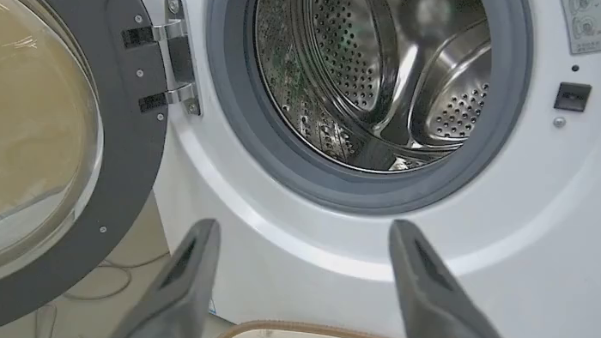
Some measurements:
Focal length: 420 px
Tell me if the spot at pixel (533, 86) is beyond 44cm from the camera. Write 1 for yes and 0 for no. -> 0
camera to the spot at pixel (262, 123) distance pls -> Approx. 55.0cm.
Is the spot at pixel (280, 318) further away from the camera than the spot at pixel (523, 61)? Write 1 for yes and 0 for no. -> 1
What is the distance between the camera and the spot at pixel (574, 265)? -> Approx. 37.5cm.
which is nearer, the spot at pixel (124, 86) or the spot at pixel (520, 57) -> The spot at pixel (520, 57).
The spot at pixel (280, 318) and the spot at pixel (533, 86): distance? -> Approx. 46.8cm.
